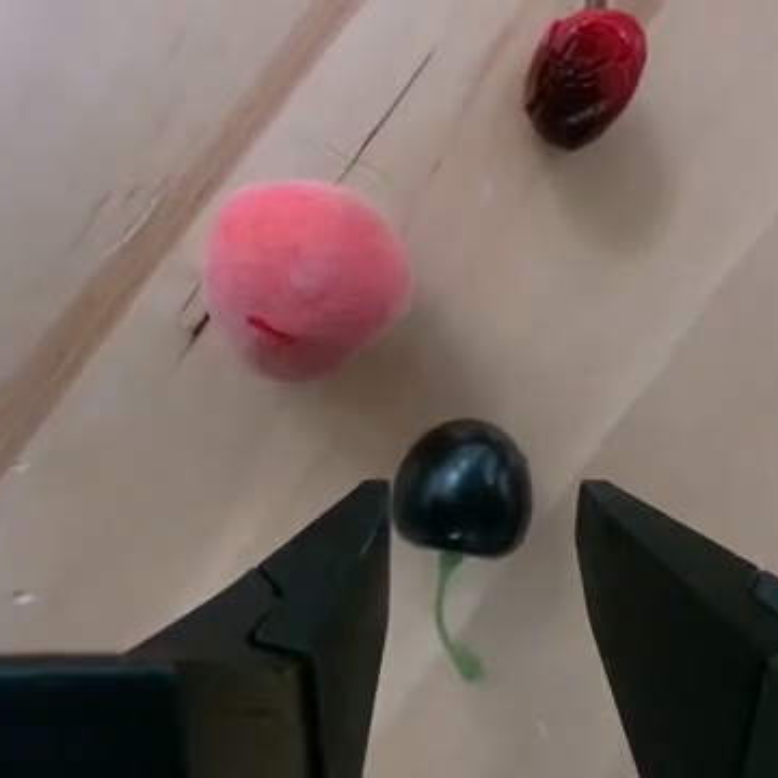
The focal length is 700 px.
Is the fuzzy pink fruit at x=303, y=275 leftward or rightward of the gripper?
left

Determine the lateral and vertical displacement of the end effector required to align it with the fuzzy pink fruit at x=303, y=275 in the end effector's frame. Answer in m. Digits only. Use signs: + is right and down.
-0.029, -0.037

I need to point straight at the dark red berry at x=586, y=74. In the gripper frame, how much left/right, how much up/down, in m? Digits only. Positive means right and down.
0.015, -0.066

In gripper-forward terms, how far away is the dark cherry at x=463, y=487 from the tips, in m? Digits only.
0.011

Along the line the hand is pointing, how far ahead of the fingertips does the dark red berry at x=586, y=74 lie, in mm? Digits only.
31

